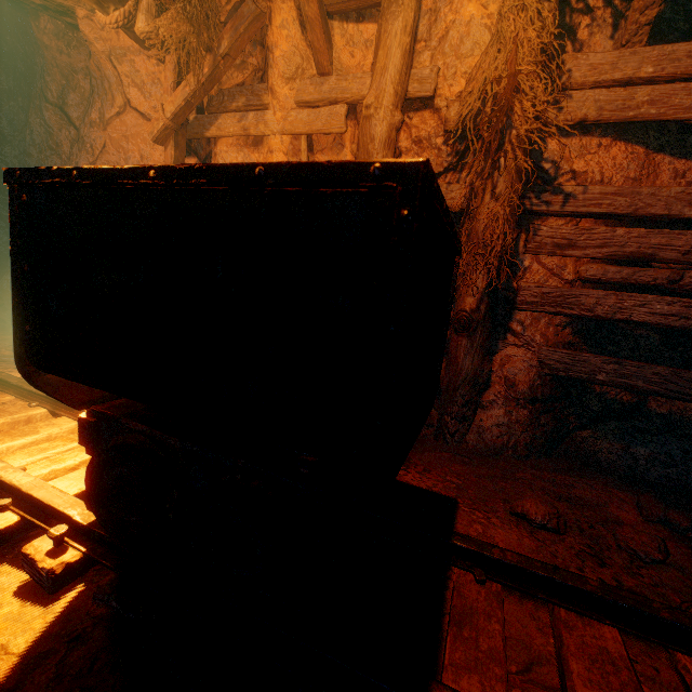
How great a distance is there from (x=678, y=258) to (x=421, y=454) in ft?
8.06

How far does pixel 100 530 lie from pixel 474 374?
266 centimetres

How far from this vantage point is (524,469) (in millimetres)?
2795

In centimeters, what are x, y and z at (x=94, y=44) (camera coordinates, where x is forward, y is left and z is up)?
(450, 327, 392)

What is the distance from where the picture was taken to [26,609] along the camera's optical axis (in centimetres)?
126

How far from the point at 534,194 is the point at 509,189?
1.36ft

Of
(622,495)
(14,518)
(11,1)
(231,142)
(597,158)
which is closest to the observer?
(14,518)

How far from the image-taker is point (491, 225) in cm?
265

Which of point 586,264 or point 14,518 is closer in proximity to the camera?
point 14,518

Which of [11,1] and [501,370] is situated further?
[11,1]

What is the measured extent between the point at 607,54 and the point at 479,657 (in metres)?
3.92

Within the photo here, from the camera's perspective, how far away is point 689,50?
247 cm

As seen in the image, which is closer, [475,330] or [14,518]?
[14,518]

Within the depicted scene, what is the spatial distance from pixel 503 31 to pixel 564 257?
177 centimetres

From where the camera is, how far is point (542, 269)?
2.99m

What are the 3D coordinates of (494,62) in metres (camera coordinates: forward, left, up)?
(2.74, -1.18, 2.24)

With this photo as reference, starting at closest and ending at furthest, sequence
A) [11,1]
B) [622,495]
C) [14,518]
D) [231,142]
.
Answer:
1. [14,518]
2. [622,495]
3. [231,142]
4. [11,1]

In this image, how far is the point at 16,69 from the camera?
19.2 feet

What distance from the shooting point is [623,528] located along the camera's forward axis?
6.86ft

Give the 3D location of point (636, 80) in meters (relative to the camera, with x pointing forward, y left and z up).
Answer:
(2.61, -2.19, 2.00)

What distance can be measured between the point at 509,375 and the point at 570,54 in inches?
103

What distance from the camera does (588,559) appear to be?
1862 mm

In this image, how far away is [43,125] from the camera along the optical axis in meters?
5.68
